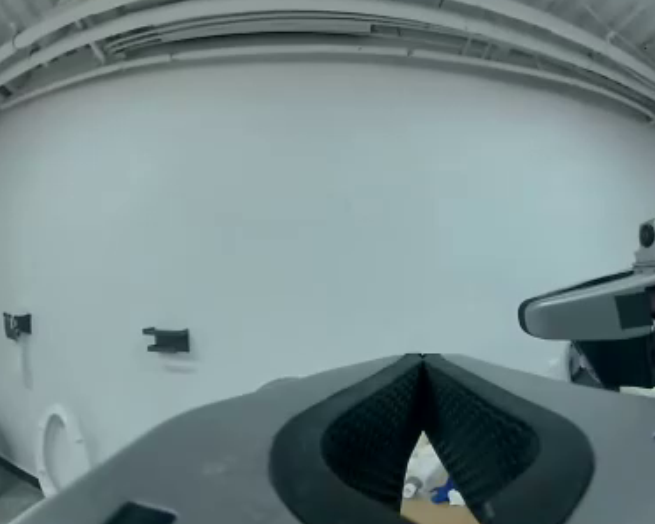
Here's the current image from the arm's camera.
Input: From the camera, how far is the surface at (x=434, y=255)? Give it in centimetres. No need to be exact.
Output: 109
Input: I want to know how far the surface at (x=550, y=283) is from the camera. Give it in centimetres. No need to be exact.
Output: 103
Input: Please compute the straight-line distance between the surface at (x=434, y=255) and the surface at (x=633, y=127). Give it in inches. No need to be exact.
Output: 95
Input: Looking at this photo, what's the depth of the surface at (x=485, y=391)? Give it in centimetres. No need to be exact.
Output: 7
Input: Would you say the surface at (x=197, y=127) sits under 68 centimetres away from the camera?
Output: no
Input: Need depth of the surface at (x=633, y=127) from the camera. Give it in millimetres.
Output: 1109
